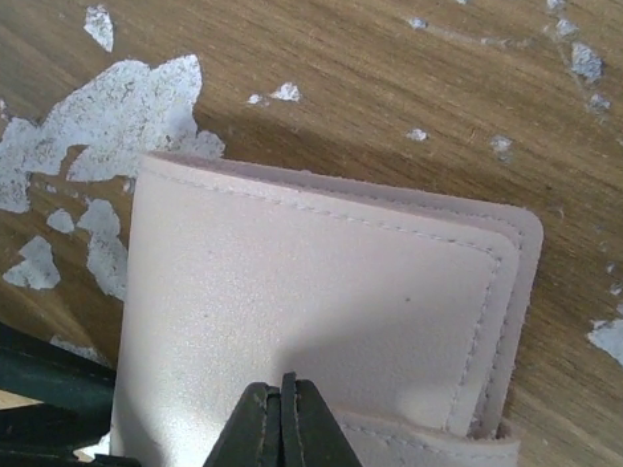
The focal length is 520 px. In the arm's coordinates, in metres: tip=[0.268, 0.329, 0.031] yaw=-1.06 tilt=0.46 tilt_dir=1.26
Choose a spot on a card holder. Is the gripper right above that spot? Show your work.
Card holder: pixel (387, 295)
Going straight down, the gripper lands at: (310, 369)
Error right in the image ≈ 0.019 m
Error up in the image ≈ 0.022 m
Image right, in the arm's axes = (cos(yaw), sin(yaw)) = (cos(-1.06), sin(-1.06)) = (0.489, -0.872)
Image up, in the arm's axes = (-sin(yaw), cos(yaw)) = (0.872, 0.489)
Move = error right * image right + error up * image up = 0.019 * (0.489, -0.872) + 0.022 * (0.872, 0.489) = (0.028, -0.006) m
Target = tip + move = (0.268, 0.329) + (0.028, -0.006) = (0.296, 0.323) m
Distance to move = sqrt(0.028^2 + (-0.006)^2) = 0.029 m
Lined up (within 0.02 m)? 0.029 >= 0.02, so no
